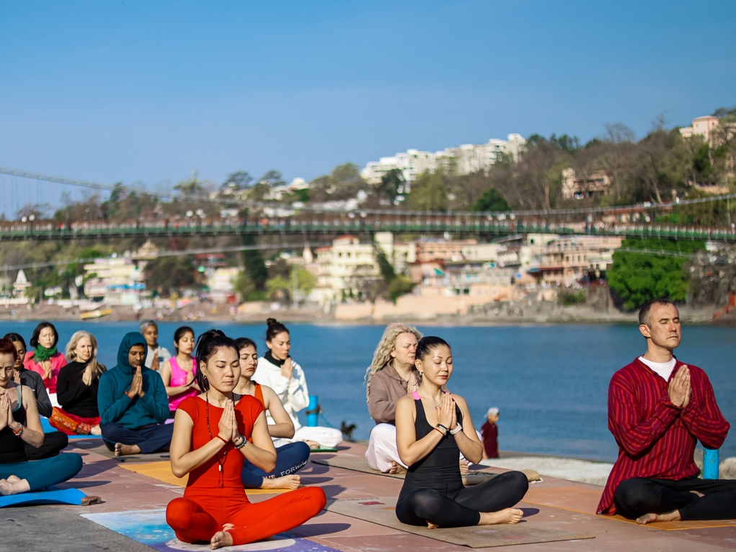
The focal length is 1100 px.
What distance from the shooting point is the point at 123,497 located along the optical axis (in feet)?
17.2

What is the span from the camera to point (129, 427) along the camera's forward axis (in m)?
6.97

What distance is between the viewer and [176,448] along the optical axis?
3.95 meters

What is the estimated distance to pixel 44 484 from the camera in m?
5.16

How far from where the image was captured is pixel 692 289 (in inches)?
2494

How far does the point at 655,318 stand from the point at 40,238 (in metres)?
38.5

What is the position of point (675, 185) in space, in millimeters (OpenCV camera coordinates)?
(20353, -6009, 72704)

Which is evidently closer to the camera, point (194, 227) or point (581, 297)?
point (194, 227)

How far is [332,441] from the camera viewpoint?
764cm

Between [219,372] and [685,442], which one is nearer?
[219,372]

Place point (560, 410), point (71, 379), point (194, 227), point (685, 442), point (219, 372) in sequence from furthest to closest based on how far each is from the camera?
point (194, 227) → point (560, 410) → point (71, 379) → point (685, 442) → point (219, 372)

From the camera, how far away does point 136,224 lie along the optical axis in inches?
1836

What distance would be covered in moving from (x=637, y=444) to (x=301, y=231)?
140 ft

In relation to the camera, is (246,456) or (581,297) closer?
(246,456)

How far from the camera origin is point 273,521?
161 inches

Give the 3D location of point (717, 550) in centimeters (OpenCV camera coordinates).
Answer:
(132, 103, 415)

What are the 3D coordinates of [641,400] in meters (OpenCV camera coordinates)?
(1.18, 0.54, 4.73)

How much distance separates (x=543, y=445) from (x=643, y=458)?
1506 cm

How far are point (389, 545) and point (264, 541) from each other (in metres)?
0.47

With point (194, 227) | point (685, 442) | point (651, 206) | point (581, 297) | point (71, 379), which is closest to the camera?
point (685, 442)

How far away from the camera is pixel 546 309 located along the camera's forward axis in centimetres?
7932

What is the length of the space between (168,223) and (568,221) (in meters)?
22.5

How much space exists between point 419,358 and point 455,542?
74 cm
